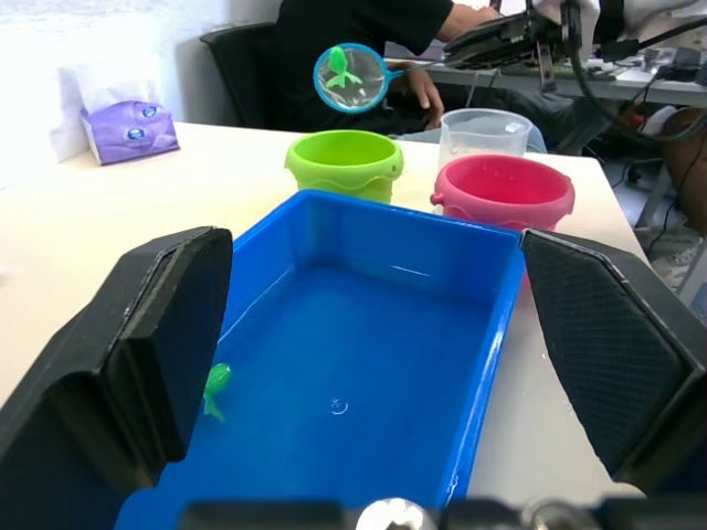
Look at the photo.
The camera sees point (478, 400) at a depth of 8.3 in.
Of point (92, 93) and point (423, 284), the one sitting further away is point (92, 93).
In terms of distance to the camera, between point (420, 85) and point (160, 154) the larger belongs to point (420, 85).
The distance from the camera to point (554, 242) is 3.3 in.
